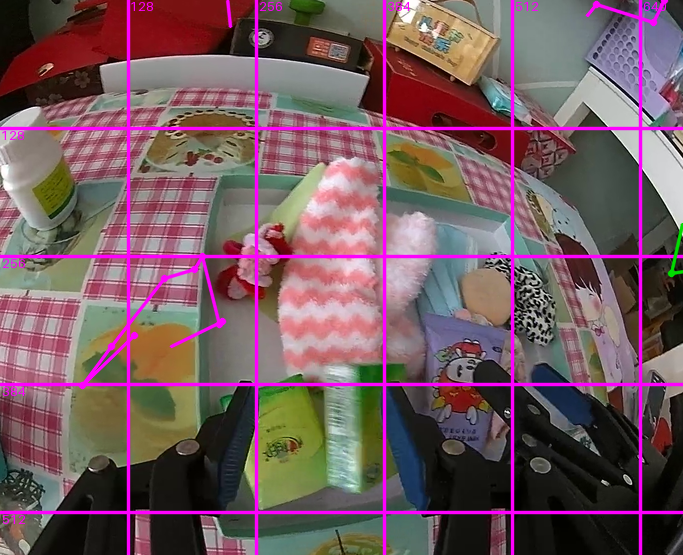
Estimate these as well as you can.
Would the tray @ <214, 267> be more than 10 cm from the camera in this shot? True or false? true
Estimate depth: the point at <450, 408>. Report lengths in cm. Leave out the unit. 17
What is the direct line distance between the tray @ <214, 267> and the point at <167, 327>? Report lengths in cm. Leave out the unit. 5
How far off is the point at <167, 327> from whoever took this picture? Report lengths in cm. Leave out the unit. 17
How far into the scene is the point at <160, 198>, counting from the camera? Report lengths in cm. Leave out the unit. 22
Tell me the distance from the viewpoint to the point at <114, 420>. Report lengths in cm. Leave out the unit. 13
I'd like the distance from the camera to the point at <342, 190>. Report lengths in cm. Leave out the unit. 19
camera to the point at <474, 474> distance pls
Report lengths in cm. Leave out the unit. 6
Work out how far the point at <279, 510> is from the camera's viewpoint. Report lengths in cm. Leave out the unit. 13
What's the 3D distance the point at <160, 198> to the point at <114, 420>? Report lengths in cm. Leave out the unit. 18
